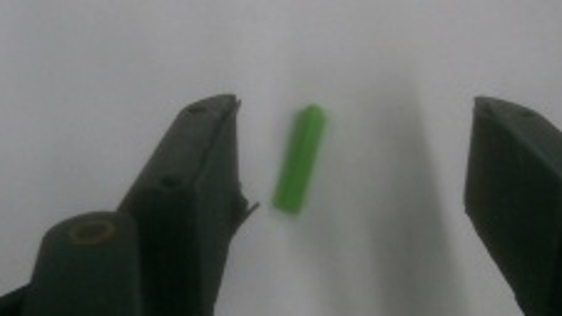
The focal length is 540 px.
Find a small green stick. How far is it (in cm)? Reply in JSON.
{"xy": [299, 160], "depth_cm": 12.6}
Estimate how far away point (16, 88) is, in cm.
13.4
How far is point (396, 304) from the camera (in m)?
0.126
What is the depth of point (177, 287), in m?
0.071
